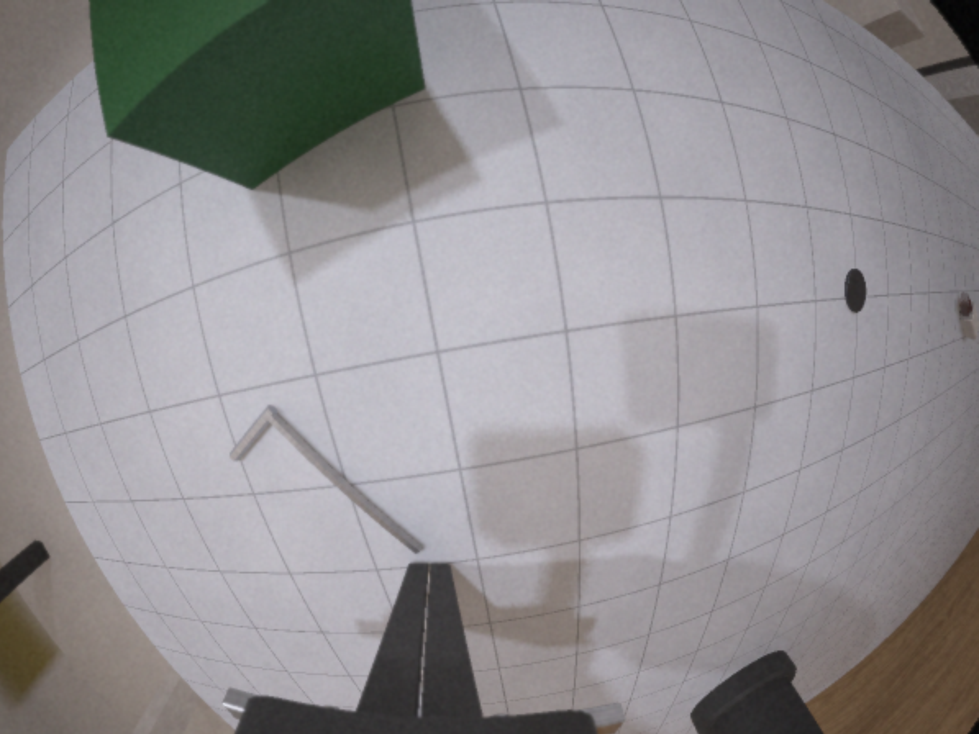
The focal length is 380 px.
nearer to end effector the hex key vs the cube - The hex key.
TCP delta to the coin - Right by 18 cm; up by 11 cm; back by 0 cm.
